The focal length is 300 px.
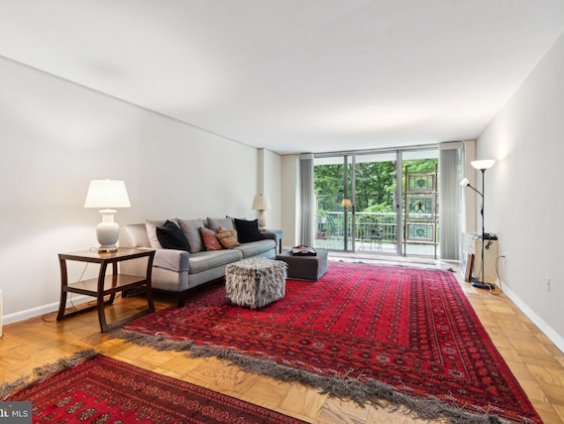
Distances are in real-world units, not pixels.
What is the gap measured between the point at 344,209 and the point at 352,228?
518mm

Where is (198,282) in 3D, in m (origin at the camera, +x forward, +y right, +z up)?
(3.44, -0.97, -0.82)

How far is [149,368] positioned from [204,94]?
2972mm

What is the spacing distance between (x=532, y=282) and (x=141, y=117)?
495 centimetres

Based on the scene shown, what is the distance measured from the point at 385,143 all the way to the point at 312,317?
4527 millimetres

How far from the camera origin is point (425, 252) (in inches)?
266

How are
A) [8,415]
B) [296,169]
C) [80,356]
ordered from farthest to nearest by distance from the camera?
[296,169]
[80,356]
[8,415]

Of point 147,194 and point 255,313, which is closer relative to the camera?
point 255,313

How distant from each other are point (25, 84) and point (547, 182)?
193 inches

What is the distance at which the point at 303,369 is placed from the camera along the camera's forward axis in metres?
1.91

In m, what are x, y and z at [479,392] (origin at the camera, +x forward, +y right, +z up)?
(1.70, 1.13, -1.03)

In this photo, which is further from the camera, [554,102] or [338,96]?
[338,96]

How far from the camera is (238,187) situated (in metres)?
6.22

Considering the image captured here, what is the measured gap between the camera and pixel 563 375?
188 cm

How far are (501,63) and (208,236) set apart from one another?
154 inches

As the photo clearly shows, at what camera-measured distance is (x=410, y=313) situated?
301 cm

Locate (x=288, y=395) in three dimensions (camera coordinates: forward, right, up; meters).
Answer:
(1.67, 0.04, -1.04)

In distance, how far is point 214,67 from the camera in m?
2.89

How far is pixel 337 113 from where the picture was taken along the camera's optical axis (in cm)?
430

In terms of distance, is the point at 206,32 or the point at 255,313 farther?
the point at 255,313

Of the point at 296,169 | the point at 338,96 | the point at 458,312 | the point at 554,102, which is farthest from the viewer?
the point at 296,169

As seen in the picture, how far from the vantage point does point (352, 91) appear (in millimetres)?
3499

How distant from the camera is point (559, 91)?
7.85ft
